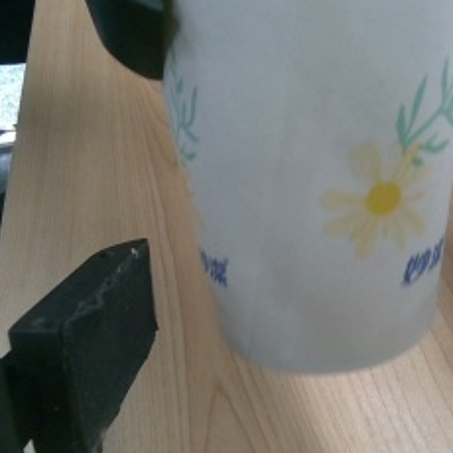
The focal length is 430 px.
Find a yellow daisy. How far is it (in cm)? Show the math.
Position in the image: (377, 211)
Endpoints: (321, 199), (414, 202)
Size in the image = sqrt((414 - 321)**2 + (202 - 199)**2) = 93 px
Physical size ~ 1.7 cm
Distance from the camera = focal length * physical size / size in the image = 430 * 1.7 / 93 = 7.9 cm
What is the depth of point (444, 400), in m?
0.182
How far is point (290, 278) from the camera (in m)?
0.079
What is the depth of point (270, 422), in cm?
17.5
